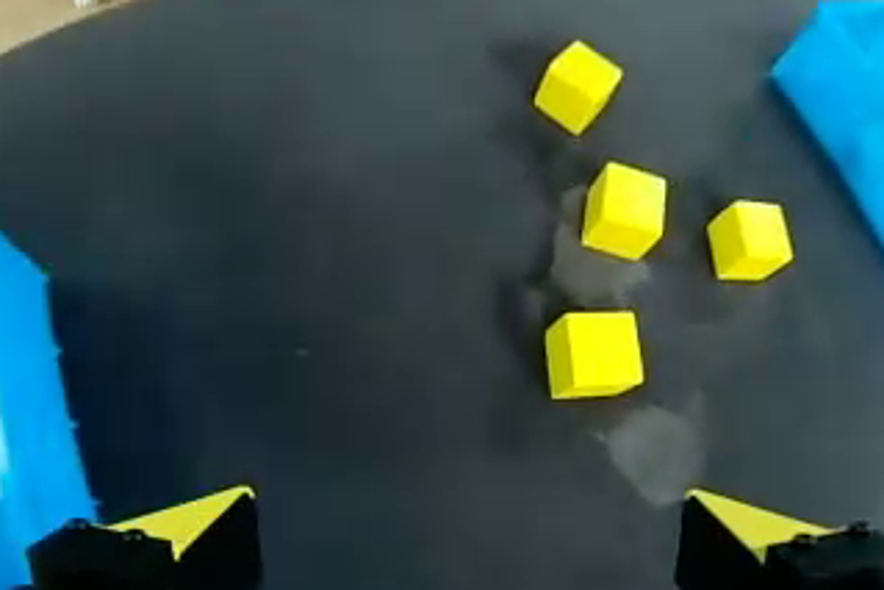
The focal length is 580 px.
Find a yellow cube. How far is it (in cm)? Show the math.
Pixel: (591, 344)
Endpoints: (594, 311), (594, 397)
Size in pixels = 397 - 311 = 86 px
Physical size ≈ 3.4 cm
Depth = focal length × physical size / size in pixels = 580 × 3.4 / 86 = 22.9 cm
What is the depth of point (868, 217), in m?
0.320
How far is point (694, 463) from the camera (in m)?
0.246
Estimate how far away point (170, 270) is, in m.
0.235
